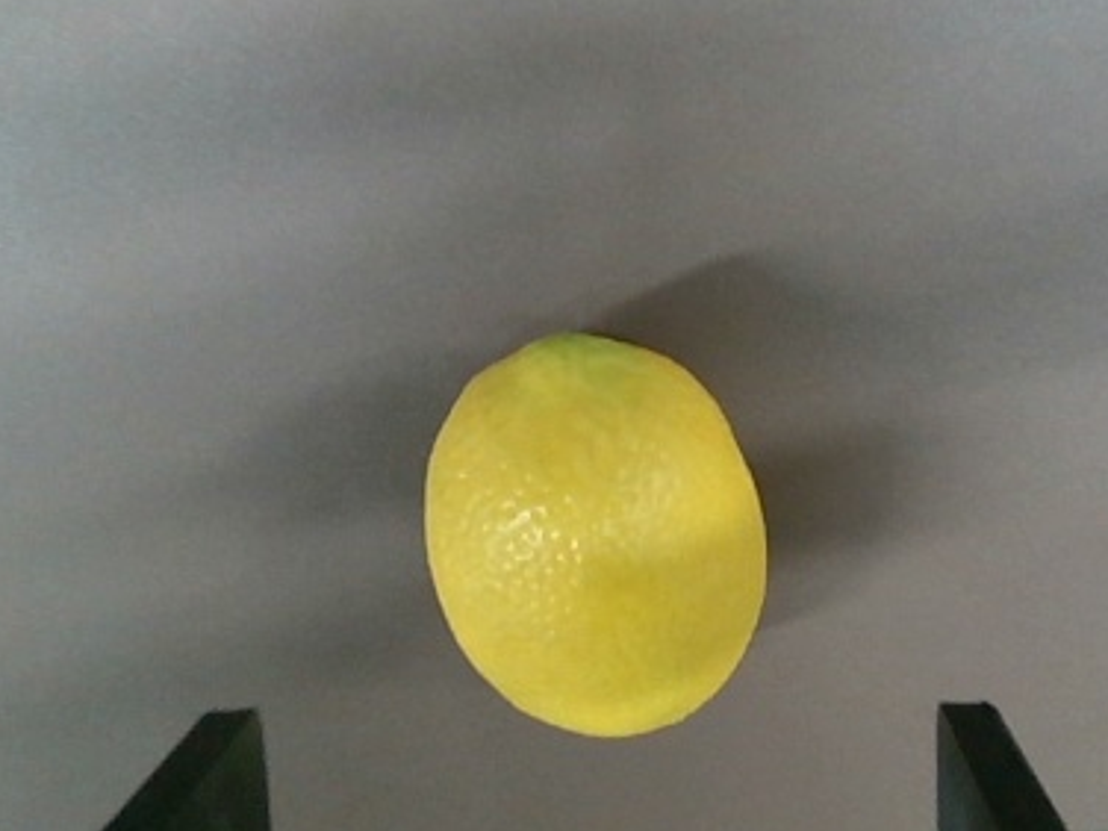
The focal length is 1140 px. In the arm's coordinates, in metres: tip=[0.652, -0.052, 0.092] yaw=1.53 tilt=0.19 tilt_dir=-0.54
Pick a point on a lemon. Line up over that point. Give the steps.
Lemon: pixel (593, 534)
Spot straight below the gripper: (636, 577)
Error right in the picture: about -0.007 m
Error up in the picture: about 0.008 m
Picture right, in the arm's axes = (cos(yaw), sin(yaw)) = (cos(1.53), sin(1.53)) = (0.041, 0.999)
Picture up, in the arm's axes = (-sin(yaw), cos(yaw)) = (-0.999, 0.041)
Move = error right * picture right + error up * picture up = -0.007 * (0.041, 0.999) + 0.008 * (-0.999, 0.041) = (-0.008, -0.007) m
New position = tip + move = (0.652, -0.052) + (-0.008, -0.007) = (0.644, -0.059) m
Length of the move = sqrt((-0.008)^2 + (-0.007)^2) = 0.011 m
Lined up already (within 0.02 m)? 0.011 < 0.02, so yes
